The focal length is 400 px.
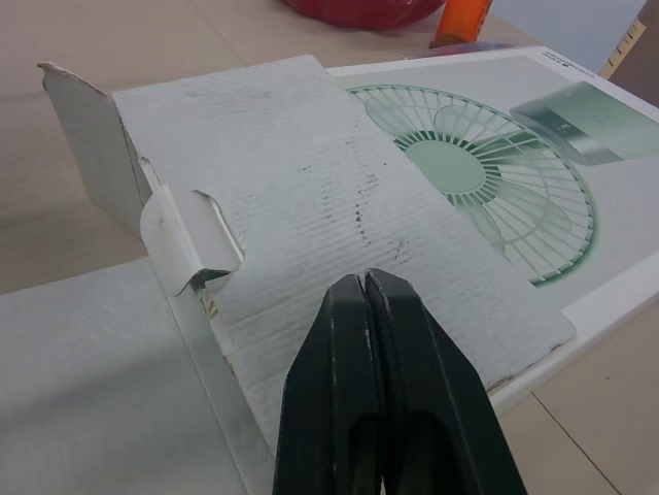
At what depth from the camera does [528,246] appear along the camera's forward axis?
0.121 meters

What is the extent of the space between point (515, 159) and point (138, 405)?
164 mm

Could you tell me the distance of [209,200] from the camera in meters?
0.114

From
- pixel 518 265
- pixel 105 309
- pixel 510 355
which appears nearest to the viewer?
pixel 510 355

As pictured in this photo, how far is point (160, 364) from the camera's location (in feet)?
0.517

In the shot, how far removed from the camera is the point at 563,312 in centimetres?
10.7

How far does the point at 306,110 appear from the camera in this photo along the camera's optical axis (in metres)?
0.147

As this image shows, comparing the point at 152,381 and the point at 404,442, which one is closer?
the point at 404,442

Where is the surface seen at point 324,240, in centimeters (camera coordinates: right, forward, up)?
(-0.2, 11.2, 0.3)

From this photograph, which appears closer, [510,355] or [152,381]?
[510,355]

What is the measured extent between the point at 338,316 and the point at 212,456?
9.5cm

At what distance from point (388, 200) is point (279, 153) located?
38 millimetres

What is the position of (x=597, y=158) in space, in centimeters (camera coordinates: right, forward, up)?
(10.3, 15.8, 3.6)

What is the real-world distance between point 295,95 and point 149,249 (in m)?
0.080

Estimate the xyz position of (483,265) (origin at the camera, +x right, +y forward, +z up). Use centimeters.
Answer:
(4.1, 11.3, -0.4)

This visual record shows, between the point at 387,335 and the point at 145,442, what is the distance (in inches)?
4.48

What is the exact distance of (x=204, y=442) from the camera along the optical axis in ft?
0.475

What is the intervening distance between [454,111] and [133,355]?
16.0 centimetres

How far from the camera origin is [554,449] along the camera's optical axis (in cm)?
16.4

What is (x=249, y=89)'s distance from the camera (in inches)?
5.88

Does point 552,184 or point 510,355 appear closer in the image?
point 510,355

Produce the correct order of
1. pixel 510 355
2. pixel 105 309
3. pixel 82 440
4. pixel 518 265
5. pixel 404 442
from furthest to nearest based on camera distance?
pixel 105 309, pixel 82 440, pixel 518 265, pixel 510 355, pixel 404 442

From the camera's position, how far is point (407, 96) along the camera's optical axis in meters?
0.167
